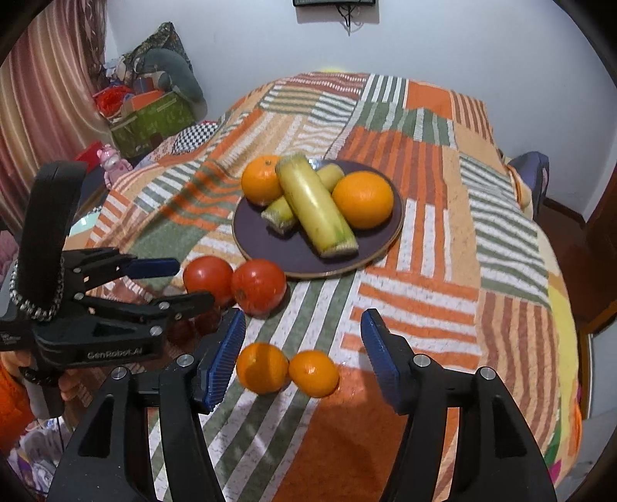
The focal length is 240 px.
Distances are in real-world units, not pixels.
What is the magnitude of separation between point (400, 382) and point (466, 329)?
0.478 ft

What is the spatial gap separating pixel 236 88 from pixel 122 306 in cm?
154.3

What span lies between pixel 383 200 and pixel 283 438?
21.3cm

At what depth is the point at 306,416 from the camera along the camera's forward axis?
5.25 inches

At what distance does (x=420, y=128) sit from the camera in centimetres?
36.4

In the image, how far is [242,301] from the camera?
0.180m

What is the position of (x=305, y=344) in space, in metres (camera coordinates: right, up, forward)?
(0.003, -0.068, 0.175)

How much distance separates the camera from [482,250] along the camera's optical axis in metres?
0.204

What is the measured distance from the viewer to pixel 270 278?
177mm

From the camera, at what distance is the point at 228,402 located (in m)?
0.145

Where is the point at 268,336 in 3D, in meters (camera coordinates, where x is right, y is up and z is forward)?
(-0.027, -0.064, 0.182)

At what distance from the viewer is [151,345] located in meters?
0.104

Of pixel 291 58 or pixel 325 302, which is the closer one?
pixel 325 302

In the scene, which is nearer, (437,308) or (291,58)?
(437,308)

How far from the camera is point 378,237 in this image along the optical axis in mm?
220

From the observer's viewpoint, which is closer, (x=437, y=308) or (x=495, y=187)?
(x=437, y=308)

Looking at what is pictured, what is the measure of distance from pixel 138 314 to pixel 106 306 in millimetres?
22

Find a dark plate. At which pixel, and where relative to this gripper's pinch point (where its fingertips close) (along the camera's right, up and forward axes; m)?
(309,267), offset (0.005, 0.027, 0.087)
